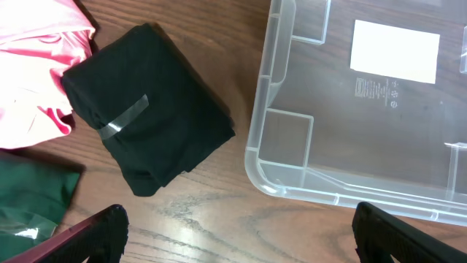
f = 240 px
Q1. Is the gripper going to be short of the coral-pink cloth at pixel (x=47, y=30) even after moving 3.6 inches in the direction it points?
A1. Yes.

Q2. Left of the end effector or right of it, where's the coral-pink cloth at pixel (x=47, y=30)? Answer in a sentence.
A2. The side of the gripper that the coral-pink cloth at pixel (x=47, y=30) is on is the left.

Q3. how far till the fingertips are even with the dark cloth at pixel (x=180, y=128)
In inches, please. Answer in a sentence.
A3. The gripper's remaining advance to be level with the dark cloth at pixel (x=180, y=128) is 6.7 inches.

Q4. left or right of the gripper, the dark cloth at pixel (x=180, y=128)? Answer in a sentence.
A4. The dark cloth at pixel (x=180, y=128) lies to the gripper's left.

